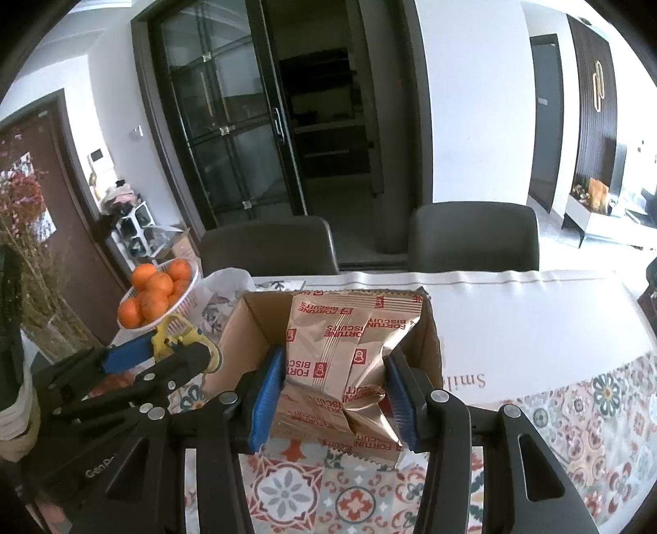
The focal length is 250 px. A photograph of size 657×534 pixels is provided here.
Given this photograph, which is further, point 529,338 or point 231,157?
point 231,157

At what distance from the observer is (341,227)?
213.6cm

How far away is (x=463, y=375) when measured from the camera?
1.100 ft

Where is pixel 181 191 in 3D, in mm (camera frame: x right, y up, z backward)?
(-999, 605, -1389)

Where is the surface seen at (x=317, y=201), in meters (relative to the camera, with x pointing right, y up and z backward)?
(-0.161, 0.867, -2.618)

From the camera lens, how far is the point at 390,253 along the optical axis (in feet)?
5.827

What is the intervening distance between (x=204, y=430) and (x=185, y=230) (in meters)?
1.826

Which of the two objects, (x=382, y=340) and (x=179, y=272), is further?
(x=179, y=272)

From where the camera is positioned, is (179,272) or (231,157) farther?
(231,157)

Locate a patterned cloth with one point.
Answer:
[596,403]

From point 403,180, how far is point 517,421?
1548 mm

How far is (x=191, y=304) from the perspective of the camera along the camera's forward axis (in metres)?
0.517

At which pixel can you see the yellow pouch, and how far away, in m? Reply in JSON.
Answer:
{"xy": [181, 333], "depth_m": 0.146}

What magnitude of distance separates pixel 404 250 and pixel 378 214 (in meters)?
0.326

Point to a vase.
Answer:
(60, 337)

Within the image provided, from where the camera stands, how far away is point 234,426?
2.58 inches

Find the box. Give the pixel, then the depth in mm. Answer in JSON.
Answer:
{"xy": [242, 333], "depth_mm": 316}

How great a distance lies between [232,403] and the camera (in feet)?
0.237

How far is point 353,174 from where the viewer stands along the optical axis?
2927 mm

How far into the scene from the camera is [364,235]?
78.62 inches

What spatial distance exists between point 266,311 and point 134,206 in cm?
171.7
